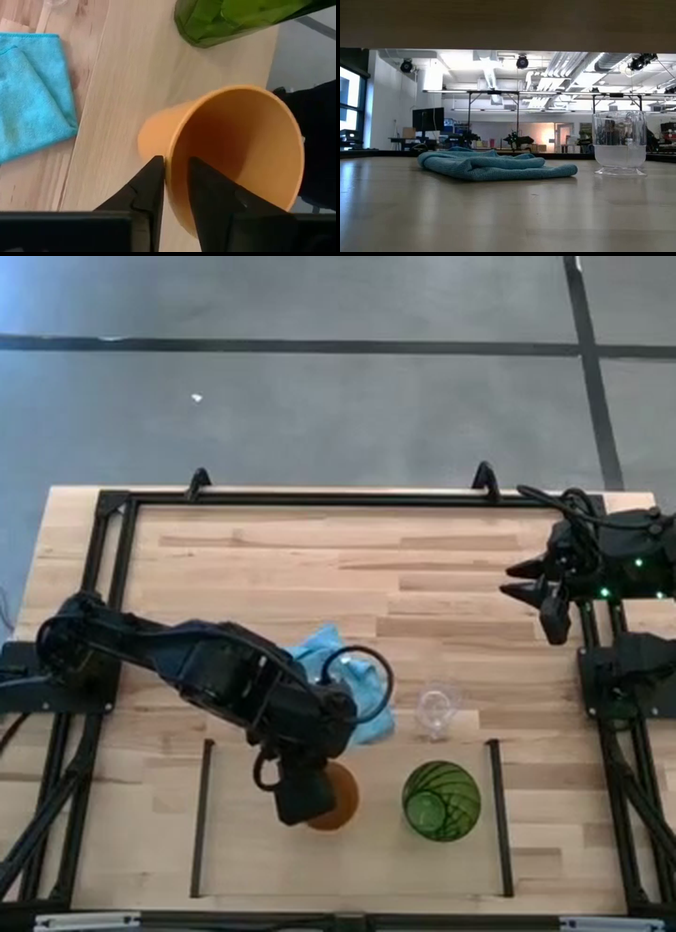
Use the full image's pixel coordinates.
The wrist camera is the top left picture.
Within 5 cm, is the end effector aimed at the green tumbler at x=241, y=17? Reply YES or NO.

NO

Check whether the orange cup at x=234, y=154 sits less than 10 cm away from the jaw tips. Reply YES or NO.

YES

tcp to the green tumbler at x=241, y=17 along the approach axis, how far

It's 3.0 in.

